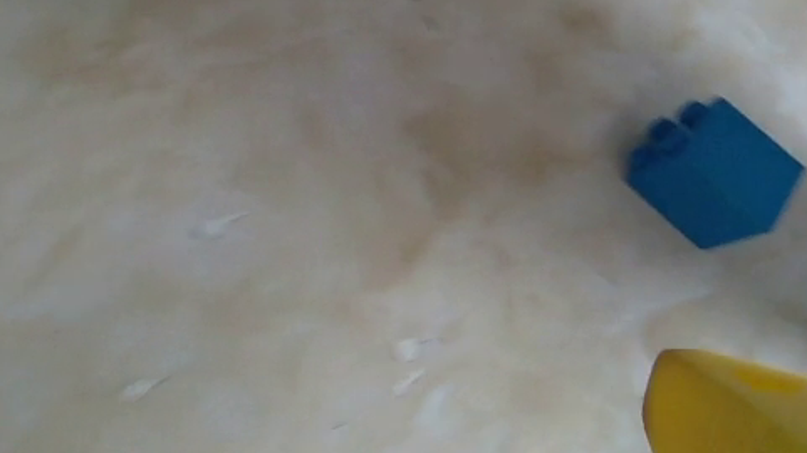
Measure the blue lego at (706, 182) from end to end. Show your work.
Actual size ≈ 4.3 cm
Endpoints: (671, 223), (754, 126)
Size in pixels = sqrt((754 - 671)^2 + (223 - 126)^2) = 128 px
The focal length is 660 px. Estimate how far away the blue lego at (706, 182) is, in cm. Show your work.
Distance from the camera = focal length * actual size / size in pixels = 660 * 4.3 / 128 = 22.2 cm
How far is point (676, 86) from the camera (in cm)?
26.8
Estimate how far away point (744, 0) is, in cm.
29.2
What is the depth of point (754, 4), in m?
0.293
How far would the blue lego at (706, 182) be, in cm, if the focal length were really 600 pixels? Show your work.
Distance from the camera = focal length * actual size / size in pixels = 600 * 4.3 / 128 = 20.2 cm
